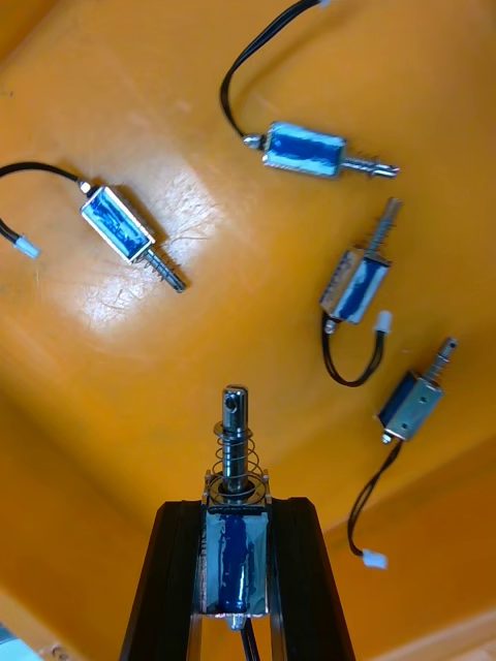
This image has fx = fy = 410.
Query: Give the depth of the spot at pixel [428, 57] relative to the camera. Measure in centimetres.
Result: 15.4 centimetres
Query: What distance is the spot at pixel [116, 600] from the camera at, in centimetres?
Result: 19.2 centimetres
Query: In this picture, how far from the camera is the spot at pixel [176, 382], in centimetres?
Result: 20.0 centimetres
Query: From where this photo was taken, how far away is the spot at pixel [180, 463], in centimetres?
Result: 21.4 centimetres
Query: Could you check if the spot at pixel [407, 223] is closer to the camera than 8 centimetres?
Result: no
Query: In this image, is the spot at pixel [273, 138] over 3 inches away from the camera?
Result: yes
